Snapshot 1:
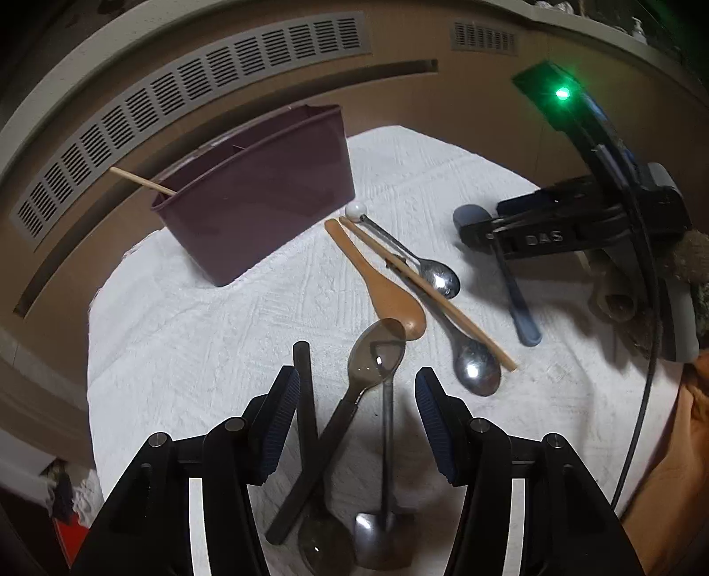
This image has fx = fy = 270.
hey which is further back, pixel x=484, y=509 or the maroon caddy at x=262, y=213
The maroon caddy at x=262, y=213
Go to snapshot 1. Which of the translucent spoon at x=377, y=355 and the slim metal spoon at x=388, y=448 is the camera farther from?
The translucent spoon
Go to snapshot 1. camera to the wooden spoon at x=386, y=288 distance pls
About 202 millimeters
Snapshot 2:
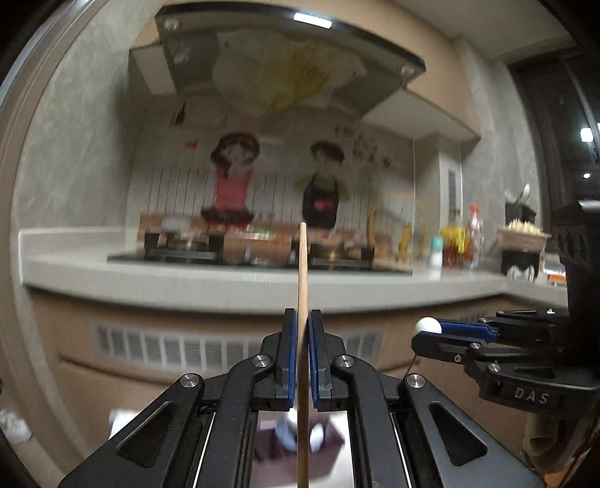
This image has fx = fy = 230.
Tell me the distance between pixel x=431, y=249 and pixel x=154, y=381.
About 988 millimeters
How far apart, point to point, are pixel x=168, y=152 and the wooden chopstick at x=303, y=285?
About 945 millimeters
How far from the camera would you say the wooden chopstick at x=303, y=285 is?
About 143 millimeters
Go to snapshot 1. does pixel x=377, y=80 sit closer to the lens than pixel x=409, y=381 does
No
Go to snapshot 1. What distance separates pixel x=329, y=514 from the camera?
About 121 millimeters
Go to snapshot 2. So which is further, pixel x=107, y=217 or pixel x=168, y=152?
Pixel x=168, y=152
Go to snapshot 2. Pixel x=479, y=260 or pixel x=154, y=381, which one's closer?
Pixel x=154, y=381
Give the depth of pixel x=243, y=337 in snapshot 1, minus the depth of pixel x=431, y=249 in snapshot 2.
-625 millimeters
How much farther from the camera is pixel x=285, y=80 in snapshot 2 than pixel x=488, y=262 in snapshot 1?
423 millimeters
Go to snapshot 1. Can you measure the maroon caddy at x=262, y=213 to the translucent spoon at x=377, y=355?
About 154 millimeters
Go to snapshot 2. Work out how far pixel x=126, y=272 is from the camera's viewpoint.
About 276 millimeters
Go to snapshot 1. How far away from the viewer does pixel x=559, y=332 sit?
About 160 millimeters
